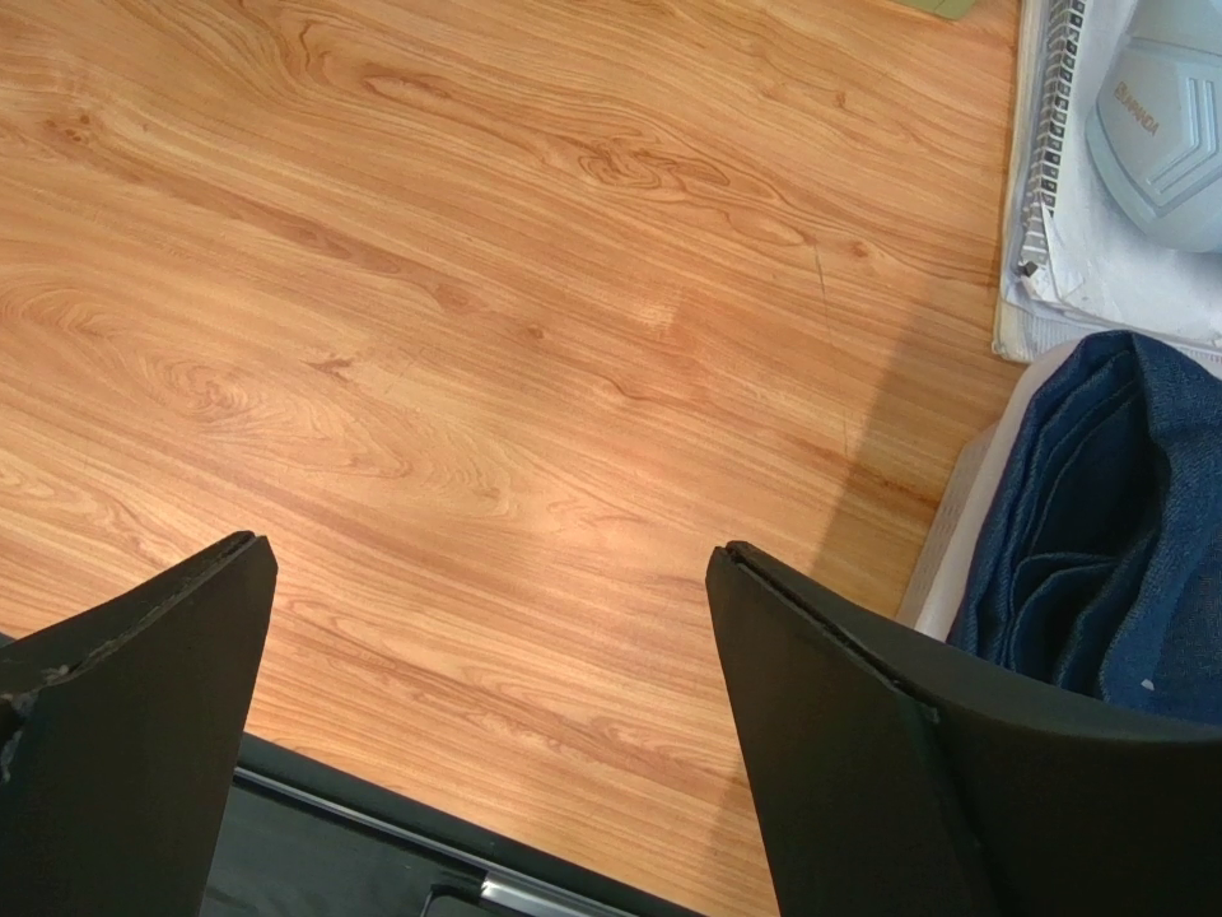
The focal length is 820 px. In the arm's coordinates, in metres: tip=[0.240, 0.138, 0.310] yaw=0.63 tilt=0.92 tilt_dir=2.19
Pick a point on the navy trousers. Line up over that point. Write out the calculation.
Navy trousers: pixel (1138, 603)
Spot straight below the gripper: (491, 506)
Gap right in the image ≈ 0.217 m
Gap up in the image ≈ -0.030 m
Image right, in the arm's axes = (cos(yaw), sin(yaw)) = (cos(0.63), sin(0.63)) = (0.808, 0.589)
Image up, in the arm's axes = (-sin(yaw), cos(yaw)) = (-0.589, 0.808)
Move = gap right × image right + gap up × image up = 0.217 × (0.808, 0.589) + (-0.030) × (-0.589, 0.808) = (0.193, 0.104) m
Goal = tip + move = (0.240, 0.138) + (0.193, 0.104) = (0.433, 0.242) m
Length of the move = √(0.193² + 0.104²) = 0.219 m
Lined up before the move (within 0.02 m)? 0.219 ≥ 0.02, so no
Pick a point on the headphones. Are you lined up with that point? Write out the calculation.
Headphones: pixel (1206, 103)
Spot straight below the gripper: (491, 506)
Gap right in the image ≈ 0.318 m
Gap up in the image ≈ 0.177 m
Image right, in the arm's axes = (cos(yaw), sin(yaw)) = (cos(0.63), sin(0.63)) = (0.808, 0.589)
Image up, in the arm's axes = (-sin(yaw), cos(yaw)) = (-0.589, 0.808)
Move = gap right × image right + gap up × image up = 0.318 × (0.808, 0.589) + 0.177 × (-0.589, 0.808) = (0.153, 0.330) m
Goal = tip + move = (0.240, 0.138) + (0.153, 0.330) = (0.393, 0.468) m
Length of the move = √(0.153² + 0.330²) = 0.364 m
Lined up (within 0.02 m)? 0.364 ≥ 0.02, so no
